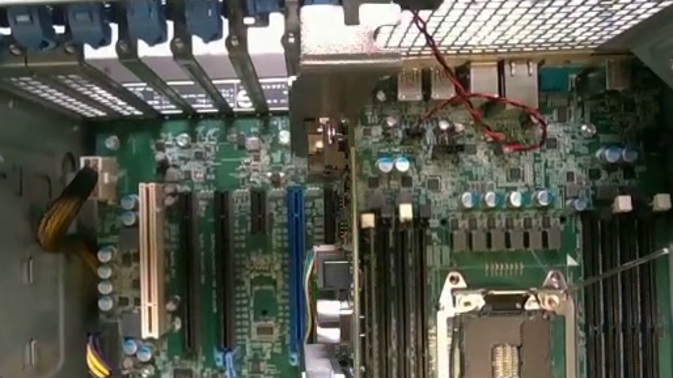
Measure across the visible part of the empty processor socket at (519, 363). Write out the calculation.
Actual span ≈ 7.8 cm
Edges: (436, 366), (576, 362)
Span in pixels = √((576 - 436)² + (366 - 362)²) = 140 px
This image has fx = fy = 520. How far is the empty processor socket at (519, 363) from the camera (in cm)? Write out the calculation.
Distance from the camera = focal length × actual span / span in pixels = 520 × 7.8 / 140 = 29.0 cm
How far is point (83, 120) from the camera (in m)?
0.295
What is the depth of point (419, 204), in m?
0.274
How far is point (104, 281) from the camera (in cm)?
29.2
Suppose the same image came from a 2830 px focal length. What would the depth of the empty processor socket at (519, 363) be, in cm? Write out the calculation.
Distance from the camera = focal length × actual span / span in pixels = 2830 × 7.8 / 140 = 157.7 cm
